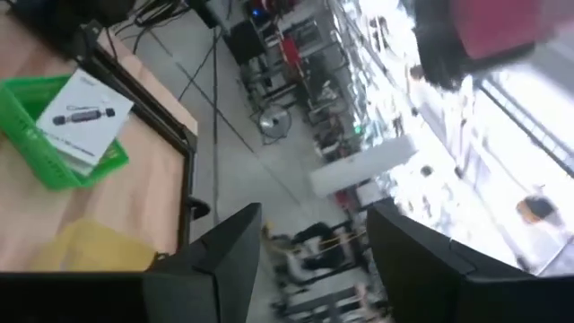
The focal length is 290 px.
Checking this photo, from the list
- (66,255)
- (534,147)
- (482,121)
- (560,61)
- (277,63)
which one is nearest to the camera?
(66,255)

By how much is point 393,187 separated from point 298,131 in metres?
1.537

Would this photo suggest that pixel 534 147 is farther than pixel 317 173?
No

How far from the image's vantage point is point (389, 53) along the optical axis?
155.67 inches

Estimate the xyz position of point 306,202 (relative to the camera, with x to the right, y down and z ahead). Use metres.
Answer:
(0.242, 0.513, 3.901)

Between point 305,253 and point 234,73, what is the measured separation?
2.966 metres

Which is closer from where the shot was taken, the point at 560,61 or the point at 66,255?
the point at 66,255

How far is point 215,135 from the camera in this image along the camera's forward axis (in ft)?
10.178

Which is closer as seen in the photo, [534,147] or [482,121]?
[534,147]

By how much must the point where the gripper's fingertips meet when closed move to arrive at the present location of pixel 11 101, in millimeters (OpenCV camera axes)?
(-340, -92, 233)

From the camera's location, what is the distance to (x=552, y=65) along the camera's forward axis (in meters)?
2.627

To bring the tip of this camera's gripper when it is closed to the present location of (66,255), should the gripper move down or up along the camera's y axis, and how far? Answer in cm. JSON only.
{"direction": "down", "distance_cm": 10.1}

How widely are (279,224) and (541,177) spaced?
2.828m

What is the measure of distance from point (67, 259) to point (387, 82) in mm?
4099

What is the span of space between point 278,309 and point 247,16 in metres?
4.330

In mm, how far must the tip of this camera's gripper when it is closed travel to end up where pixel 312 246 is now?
3473

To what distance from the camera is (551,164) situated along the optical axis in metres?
2.728

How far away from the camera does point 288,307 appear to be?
2965mm

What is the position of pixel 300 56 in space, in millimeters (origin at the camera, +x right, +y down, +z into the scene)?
(185, -1677, 4557)

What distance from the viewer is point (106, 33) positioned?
0.606 metres

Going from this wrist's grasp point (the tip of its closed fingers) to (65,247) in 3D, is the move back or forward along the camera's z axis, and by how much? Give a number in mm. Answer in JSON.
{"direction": "forward", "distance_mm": 212}

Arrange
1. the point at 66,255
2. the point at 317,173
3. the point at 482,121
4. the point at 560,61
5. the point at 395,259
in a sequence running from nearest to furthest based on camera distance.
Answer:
1. the point at 395,259
2. the point at 66,255
3. the point at 560,61
4. the point at 482,121
5. the point at 317,173

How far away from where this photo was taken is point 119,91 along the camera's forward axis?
594 millimetres

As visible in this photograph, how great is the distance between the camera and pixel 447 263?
6.3 cm

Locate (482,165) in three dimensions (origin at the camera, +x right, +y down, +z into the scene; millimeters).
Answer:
(2176, 18, 3223)

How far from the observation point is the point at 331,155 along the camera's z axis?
4045 millimetres

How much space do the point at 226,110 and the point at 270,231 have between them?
5.205 ft
